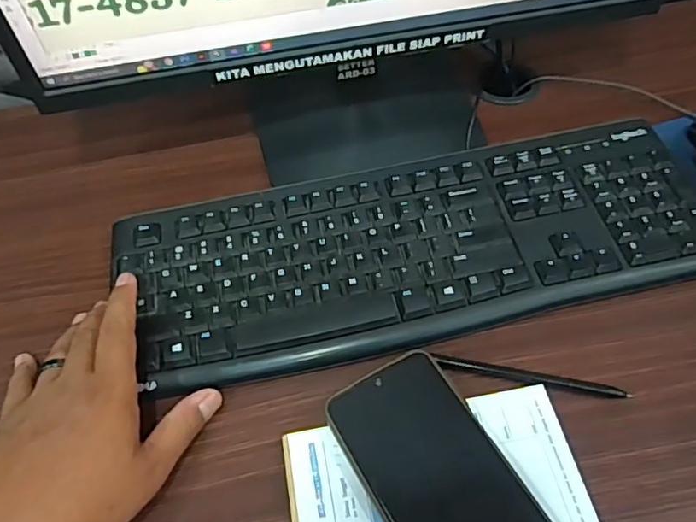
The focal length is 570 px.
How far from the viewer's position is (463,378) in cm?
37.3

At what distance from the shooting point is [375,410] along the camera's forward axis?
348 millimetres

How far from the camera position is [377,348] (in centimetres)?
38.6

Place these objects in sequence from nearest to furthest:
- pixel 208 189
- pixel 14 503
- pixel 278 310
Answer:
1. pixel 14 503
2. pixel 278 310
3. pixel 208 189

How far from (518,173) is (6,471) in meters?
0.39

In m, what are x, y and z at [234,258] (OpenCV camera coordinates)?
(-0.082, -0.002, 0.417)

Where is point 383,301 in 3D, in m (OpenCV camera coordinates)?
(0.025, 0.027, 0.392)

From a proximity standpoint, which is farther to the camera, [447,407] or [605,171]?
[605,171]

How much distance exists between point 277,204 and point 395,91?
0.16 metres

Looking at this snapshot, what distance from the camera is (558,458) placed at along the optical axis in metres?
0.34

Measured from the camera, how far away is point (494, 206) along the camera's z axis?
432 mm

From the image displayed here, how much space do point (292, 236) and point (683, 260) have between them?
0.28 meters

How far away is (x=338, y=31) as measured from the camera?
0.44 metres

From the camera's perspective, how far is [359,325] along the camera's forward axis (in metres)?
0.39

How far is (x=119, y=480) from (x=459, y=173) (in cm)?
31.6

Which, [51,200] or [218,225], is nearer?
[218,225]

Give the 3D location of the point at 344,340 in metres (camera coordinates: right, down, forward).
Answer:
(-0.002, 0.053, 0.385)

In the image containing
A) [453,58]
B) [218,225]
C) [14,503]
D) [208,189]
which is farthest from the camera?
[453,58]

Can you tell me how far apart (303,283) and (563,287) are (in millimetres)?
180

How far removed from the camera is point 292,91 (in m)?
0.52

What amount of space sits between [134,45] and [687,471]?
0.46 meters

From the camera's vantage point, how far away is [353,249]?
0.42 metres

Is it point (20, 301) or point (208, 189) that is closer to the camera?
point (20, 301)
